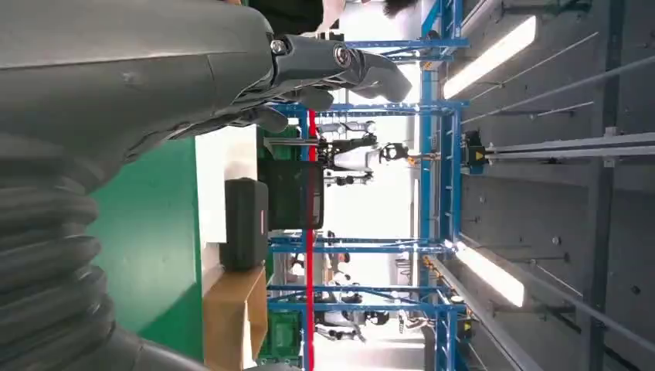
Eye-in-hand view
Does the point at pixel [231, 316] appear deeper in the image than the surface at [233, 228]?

no

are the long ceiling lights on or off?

switched on

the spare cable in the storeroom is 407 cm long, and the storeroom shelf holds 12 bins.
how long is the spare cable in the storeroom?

the spare cable is 407 cm long.

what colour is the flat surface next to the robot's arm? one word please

green

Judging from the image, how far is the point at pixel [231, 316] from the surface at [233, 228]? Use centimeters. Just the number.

24.6

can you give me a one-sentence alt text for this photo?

a sideways view past a grey robot hand shows a green surface, blue metal frames and humanoid robots under a grey ceiling.

